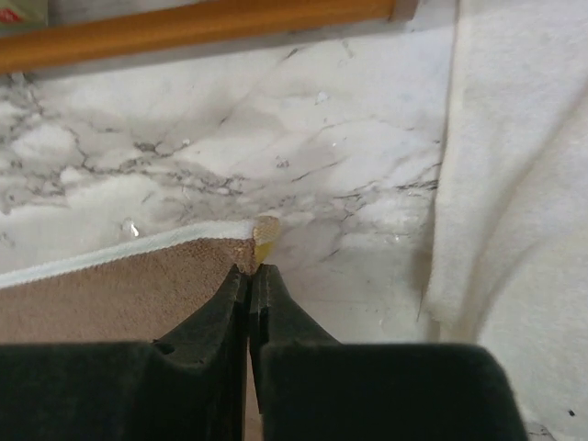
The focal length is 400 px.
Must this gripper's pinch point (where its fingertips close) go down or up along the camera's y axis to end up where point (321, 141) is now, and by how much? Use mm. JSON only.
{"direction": "up", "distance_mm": 62}

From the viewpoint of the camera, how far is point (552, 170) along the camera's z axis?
18.1 centimetres

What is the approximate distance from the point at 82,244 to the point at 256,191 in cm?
11.2

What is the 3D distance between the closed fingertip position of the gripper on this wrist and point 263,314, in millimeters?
55

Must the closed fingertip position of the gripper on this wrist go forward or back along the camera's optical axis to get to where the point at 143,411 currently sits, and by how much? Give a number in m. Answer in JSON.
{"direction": "back", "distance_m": 0.116}

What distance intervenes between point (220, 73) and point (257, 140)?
1.75 inches

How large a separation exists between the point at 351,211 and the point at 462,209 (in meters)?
0.054

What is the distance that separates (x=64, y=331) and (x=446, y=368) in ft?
0.789

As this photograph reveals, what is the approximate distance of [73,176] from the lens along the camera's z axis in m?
0.234

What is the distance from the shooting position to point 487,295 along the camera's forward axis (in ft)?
0.561

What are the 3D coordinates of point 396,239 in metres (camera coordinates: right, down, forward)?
(0.053, 0.010, 0.210)

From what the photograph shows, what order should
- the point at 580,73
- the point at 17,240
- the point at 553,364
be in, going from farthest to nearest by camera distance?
the point at 17,240 > the point at 580,73 > the point at 553,364

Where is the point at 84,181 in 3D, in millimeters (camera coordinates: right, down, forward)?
(-126, -24, 233)

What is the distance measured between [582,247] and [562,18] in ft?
0.365

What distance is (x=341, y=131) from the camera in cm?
21.4

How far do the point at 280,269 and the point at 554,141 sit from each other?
0.477ft

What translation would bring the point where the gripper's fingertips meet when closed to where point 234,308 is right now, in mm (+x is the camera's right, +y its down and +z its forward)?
(0, 2, -50)

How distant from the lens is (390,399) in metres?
0.031

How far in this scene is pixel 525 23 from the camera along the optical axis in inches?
7.87

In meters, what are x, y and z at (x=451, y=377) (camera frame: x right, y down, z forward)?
(0.013, 0.013, 0.033)

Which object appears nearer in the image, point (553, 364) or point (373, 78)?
point (553, 364)

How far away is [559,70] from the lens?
0.197 metres

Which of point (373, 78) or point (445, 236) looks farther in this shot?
point (373, 78)

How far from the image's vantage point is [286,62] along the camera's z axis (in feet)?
0.715

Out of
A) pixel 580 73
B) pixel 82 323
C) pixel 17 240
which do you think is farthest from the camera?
pixel 17 240

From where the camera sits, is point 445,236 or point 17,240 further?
point 17,240

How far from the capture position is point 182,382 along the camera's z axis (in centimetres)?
4.3
